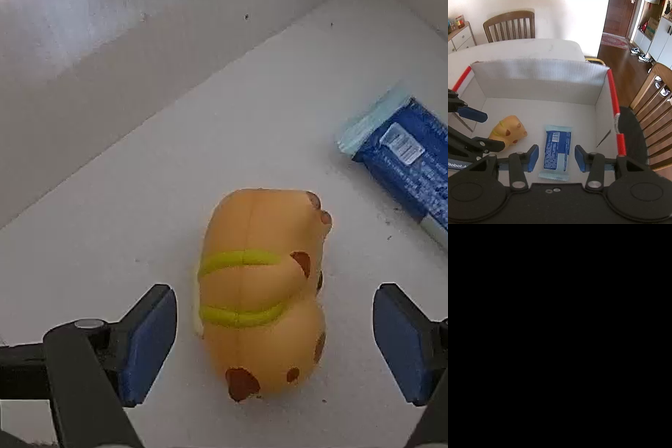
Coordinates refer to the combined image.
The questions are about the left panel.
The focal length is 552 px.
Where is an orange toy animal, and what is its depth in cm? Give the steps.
Position in the image: (262, 293)
Endpoints: (256, 398), (267, 188)
Span in pixels = √((267 − 256)² + (398 − 188)²) = 210 px
True span ≈ 7.4 cm
Depth = focal length × true span / span in pixels = 552 × 7.4 / 210 = 19.5 cm
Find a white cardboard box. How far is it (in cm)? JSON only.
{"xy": [133, 28], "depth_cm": 20.4}
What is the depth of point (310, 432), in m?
0.198
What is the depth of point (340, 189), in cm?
24.6
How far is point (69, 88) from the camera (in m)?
0.200
